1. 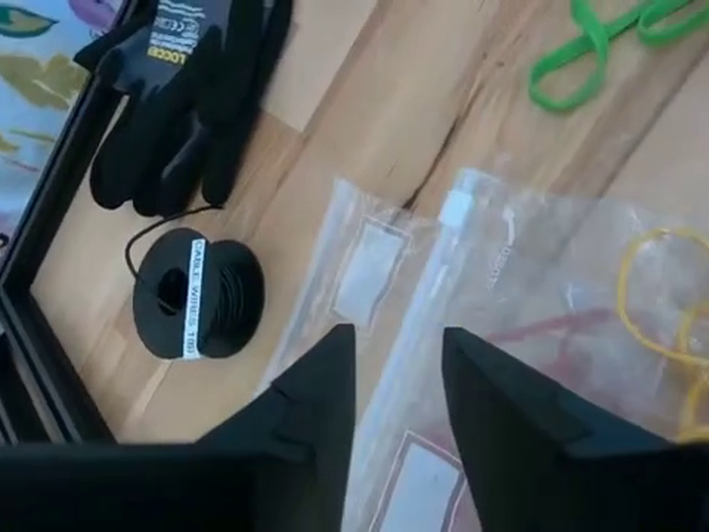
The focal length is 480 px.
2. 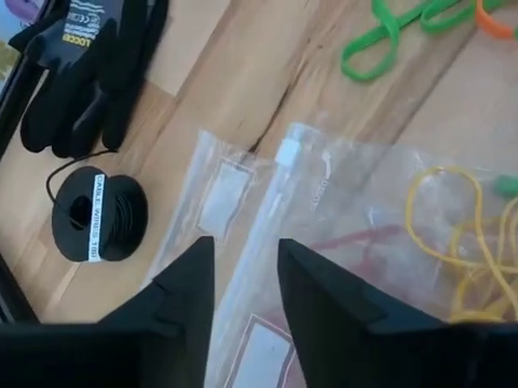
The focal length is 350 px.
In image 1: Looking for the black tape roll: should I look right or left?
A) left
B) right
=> A) left
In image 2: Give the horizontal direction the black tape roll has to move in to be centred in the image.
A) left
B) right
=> B) right
